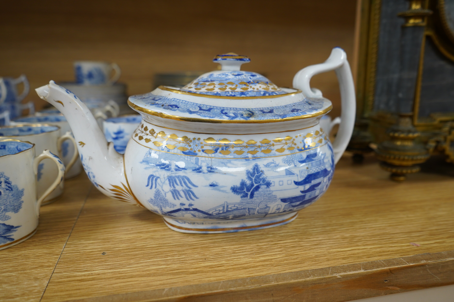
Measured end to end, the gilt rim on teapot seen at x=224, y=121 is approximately 6.1 inches.
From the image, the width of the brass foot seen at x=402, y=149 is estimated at 2.2 inches.
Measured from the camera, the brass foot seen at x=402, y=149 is 20.9 inches away.
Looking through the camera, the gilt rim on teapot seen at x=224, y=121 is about 14.5 inches away.
